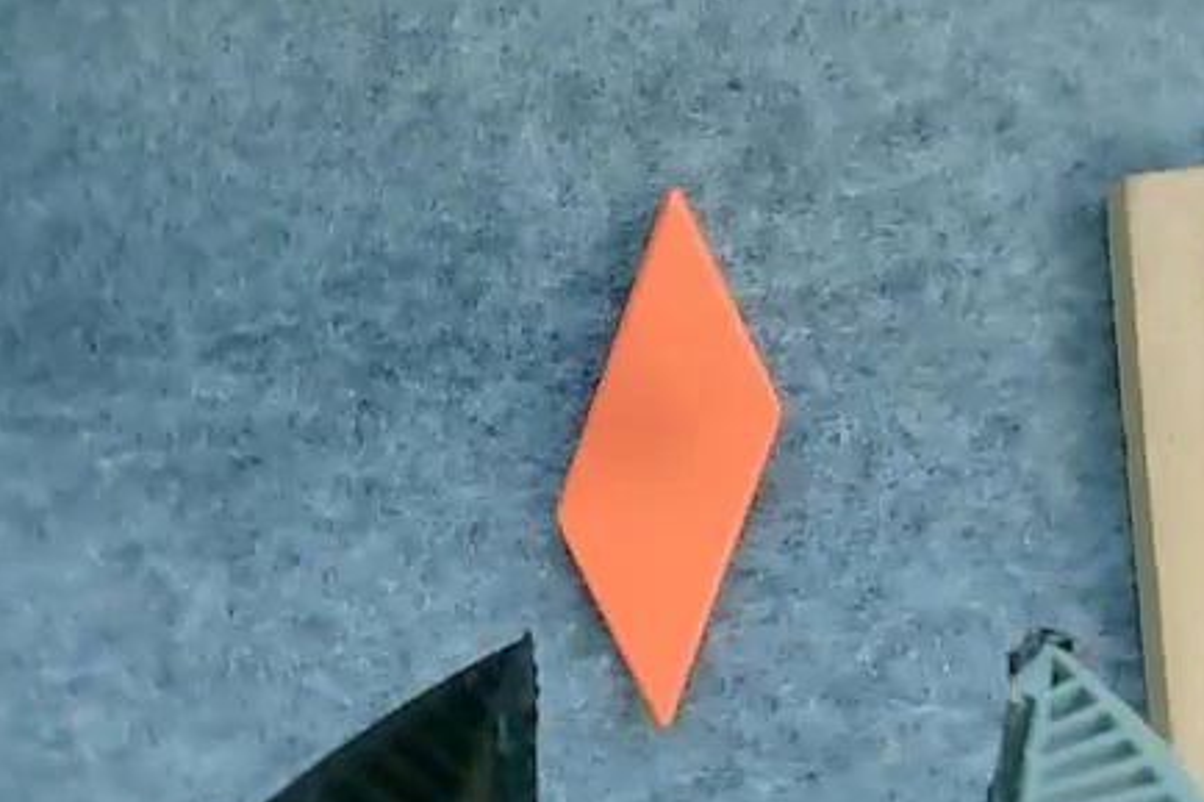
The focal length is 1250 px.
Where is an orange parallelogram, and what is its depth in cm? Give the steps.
Location: (672, 450)
Opposite edges: (584, 427), (757, 488)
Apparent span = √((757 - 584)² + (488 - 427)²) = 183 px
Physical span ≈ 2.5 cm
Distance = focal length × physical span / apparent span = 1250 × 2.5 / 183 = 17.1 cm
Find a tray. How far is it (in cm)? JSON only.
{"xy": [1166, 509], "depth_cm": 16.7}
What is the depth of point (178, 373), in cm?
18.4
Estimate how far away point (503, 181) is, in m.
0.177
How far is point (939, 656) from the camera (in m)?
0.179
